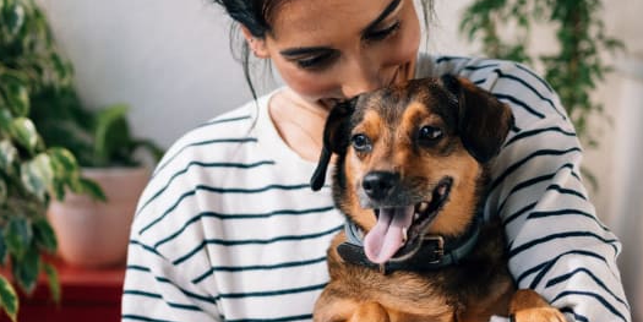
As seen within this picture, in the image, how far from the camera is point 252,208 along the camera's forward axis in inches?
56.6

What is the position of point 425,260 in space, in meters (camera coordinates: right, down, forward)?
(0.14, 0.14, 1.34)

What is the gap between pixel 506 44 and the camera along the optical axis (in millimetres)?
2726

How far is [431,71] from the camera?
1525 mm

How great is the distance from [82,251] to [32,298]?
0.63ft

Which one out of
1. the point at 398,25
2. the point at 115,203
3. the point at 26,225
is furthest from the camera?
the point at 115,203

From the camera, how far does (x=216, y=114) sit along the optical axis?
2.87 meters

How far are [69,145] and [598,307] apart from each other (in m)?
1.81

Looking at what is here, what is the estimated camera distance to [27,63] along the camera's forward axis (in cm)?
236

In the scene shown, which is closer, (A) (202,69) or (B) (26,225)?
(B) (26,225)

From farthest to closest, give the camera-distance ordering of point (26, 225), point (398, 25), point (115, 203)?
point (115, 203), point (26, 225), point (398, 25)

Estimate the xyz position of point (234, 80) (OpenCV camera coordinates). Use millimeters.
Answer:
(-262, -243, 2875)

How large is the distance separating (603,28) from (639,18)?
0.24 metres

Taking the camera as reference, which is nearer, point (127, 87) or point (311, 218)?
point (311, 218)

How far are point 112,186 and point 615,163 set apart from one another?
142 centimetres

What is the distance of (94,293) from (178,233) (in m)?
1.14

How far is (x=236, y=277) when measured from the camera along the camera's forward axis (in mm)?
1415

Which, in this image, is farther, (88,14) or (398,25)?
(88,14)

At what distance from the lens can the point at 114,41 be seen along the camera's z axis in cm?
283

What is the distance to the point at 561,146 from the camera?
1.33 meters

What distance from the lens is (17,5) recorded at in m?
2.20

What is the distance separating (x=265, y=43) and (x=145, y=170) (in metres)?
1.39

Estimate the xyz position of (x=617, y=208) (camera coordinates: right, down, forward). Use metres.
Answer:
(0.82, 0.13, 2.75)
